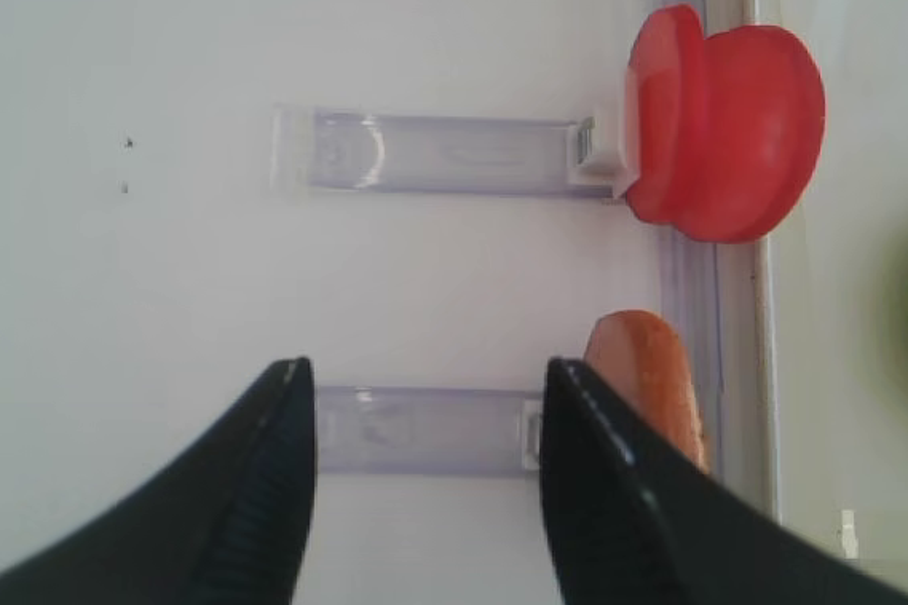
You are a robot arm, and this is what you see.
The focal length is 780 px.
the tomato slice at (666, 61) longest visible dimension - 0.076 meters
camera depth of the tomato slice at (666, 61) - 0.273 meters
